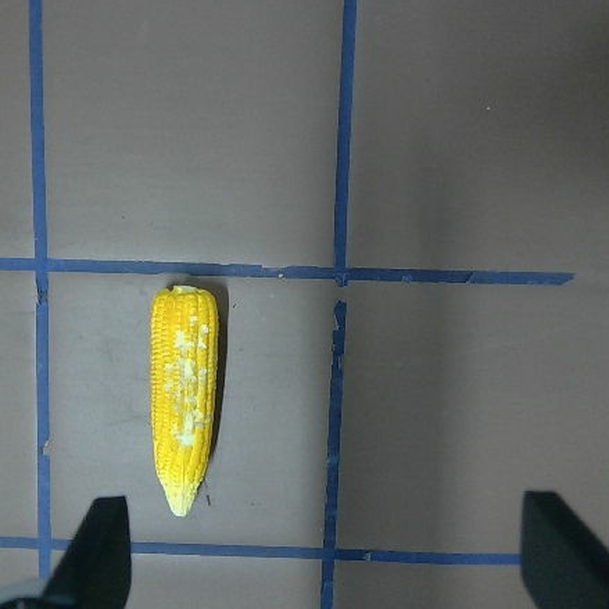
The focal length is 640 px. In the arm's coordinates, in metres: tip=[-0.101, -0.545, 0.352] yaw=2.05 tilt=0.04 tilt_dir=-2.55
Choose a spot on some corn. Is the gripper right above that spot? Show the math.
Corn: at (185, 311)
Going straight down, the gripper lands at: (291, 315)
Gap right in the picture ≈ -0.079 m
Gap up in the picture ≈ 0.011 m
Picture right, in the arm's axes = (cos(yaw), sin(yaw)) = (cos(2.05), sin(2.05)) = (-0.461, 0.887)
Picture up, in the arm's axes = (-sin(yaw), cos(yaw)) = (-0.887, -0.461)
Move = gap right * picture right + gap up * picture up = -0.079 * (-0.461, 0.887) + 0.011 * (-0.887, -0.461) = (0.027, -0.075) m
Target = tip + move = (-0.101, -0.545) + (0.027, -0.075) = (-0.074, -0.620) m
Distance to move = sqrt(0.027^2 + (-0.075)^2) = 0.080 m
Lined up (within 0.02 m)? 0.080 >= 0.02, so no
